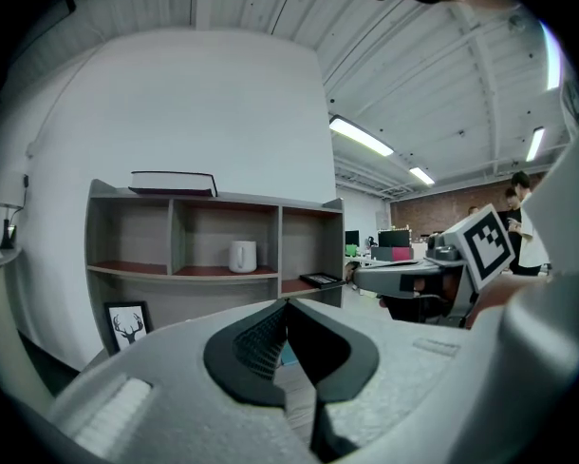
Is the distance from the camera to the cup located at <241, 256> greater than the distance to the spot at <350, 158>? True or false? false
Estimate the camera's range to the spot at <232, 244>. 40.2 cm
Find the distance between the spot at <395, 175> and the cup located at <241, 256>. 440.8 cm
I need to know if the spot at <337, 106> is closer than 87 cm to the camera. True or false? false
